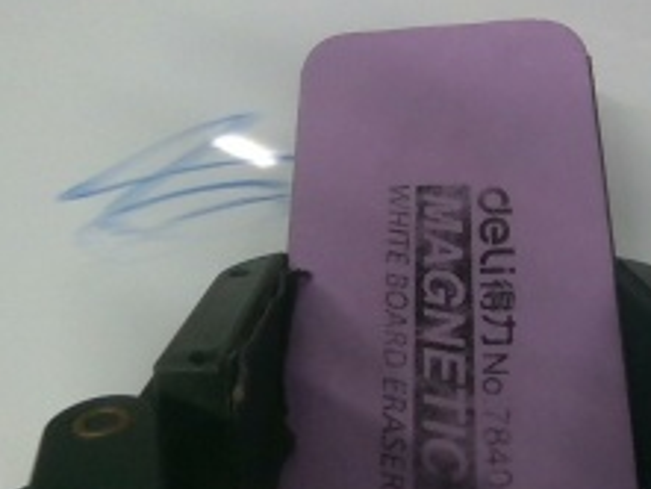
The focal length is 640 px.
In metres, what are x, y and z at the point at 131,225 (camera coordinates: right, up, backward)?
(-0.042, 0.004, -0.144)

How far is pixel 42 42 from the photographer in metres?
0.171

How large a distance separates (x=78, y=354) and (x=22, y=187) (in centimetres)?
4.5

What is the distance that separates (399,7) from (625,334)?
0.103 m

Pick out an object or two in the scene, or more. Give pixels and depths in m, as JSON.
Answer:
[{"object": "purple whiteboard eraser", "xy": [461, 319], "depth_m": 0.082}, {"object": "small blue marker scribble", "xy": [178, 178], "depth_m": 0.146}]

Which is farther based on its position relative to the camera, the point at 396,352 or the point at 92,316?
the point at 92,316

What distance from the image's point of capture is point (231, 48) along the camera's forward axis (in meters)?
0.158

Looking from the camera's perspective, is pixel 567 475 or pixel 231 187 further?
pixel 231 187

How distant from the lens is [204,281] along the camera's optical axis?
13.5 cm

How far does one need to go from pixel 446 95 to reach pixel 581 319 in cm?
3.8

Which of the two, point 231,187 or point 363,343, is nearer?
point 363,343

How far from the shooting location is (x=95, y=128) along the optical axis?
157 mm

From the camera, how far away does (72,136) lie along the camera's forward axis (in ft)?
0.514

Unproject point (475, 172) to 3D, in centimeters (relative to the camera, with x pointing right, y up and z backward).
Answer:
(2.1, 1.0, -8.8)

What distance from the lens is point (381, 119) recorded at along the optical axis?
94 millimetres

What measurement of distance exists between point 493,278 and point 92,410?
0.164ft

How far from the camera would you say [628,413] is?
7.4 cm

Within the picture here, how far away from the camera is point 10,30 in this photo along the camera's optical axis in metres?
0.174
